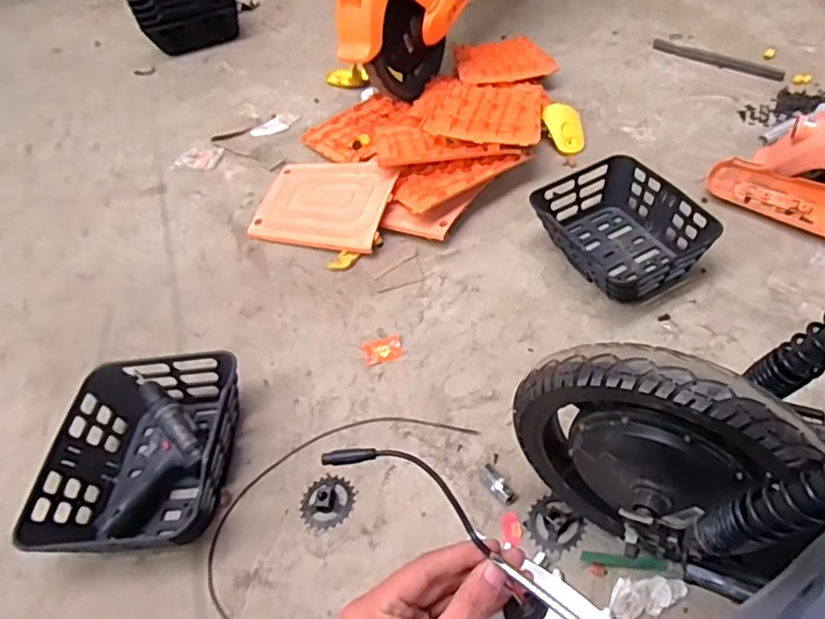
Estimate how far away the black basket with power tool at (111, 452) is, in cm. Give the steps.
Edge pixels: (14, 545), (234, 357)
Actual size across the line of sight: about 48.2 cm
Size in the image = sqrt((234 - 14)^2 + (545 - 357)^2) = 289 px
Focal length: about 580 px
Depth = focal length * actual size / size in the image = 580 * 48.2 / 289 = 96.7 cm
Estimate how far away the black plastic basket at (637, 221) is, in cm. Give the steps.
Edge pixels: (561, 178), (683, 279)
Actual size across the line of sight: about 33.0 cm
Size in the image = sqrt((683 - 561)^2 + (279 - 178)^2) = 158 px
Depth = focal length * actual size / size in the image = 580 * 33.0 / 158 = 121.1 cm
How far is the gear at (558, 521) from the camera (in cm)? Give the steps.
Edge pixels: (531, 506), (576, 546)
Actual size across the line of sight: about 9.0 cm
Size in the image = sqrt((576 - 531)^2 + (546 - 506)^2) = 60 px
Depth = focal length * actual size / size in the image = 580 * 9.0 / 60 = 87.0 cm
